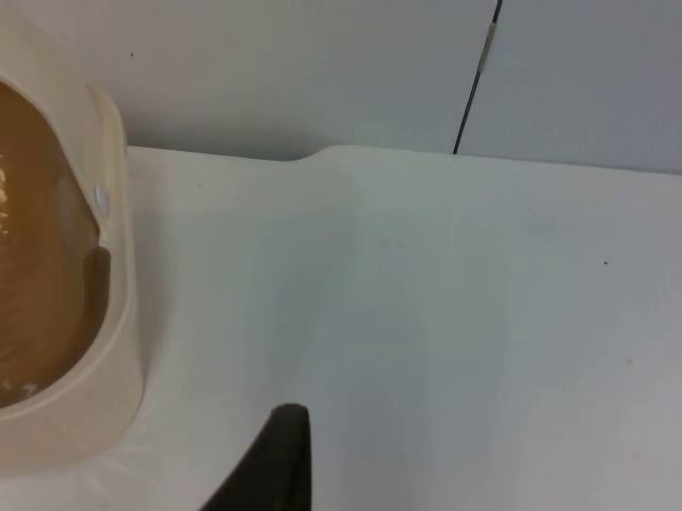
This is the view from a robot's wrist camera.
distance to point (331, 414) minus distance to the box @ (107, 351):
123 millimetres.
point (70, 465) compared to point (319, 327), nearer:
Point (70, 465).
camera-to-grey partition wall @ (319, 64) distance:
536 millimetres.
the grey partition wall @ (319, 64) to the box @ (107, 351) straight line:
304 millimetres.
point (380, 295) depth estimate:
531 millimetres.
